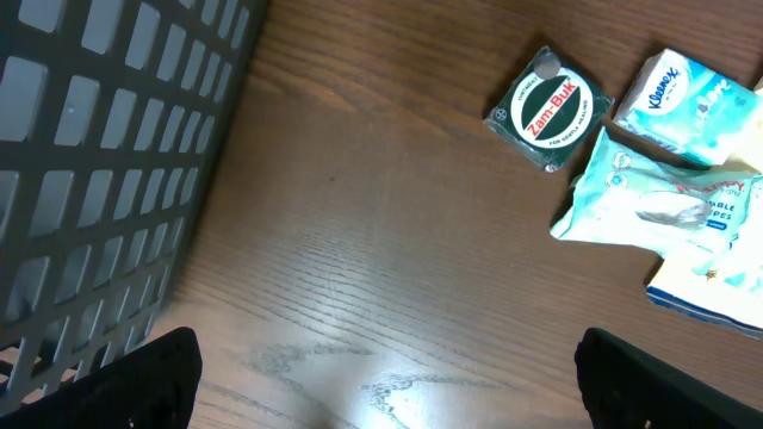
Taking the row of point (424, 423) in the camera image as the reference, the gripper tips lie above it.
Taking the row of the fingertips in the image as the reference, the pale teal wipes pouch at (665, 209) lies above it.
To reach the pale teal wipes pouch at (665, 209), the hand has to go right.
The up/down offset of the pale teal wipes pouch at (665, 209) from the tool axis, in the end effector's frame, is 0.04 m down.
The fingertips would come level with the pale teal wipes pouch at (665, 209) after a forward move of 0.16 m.
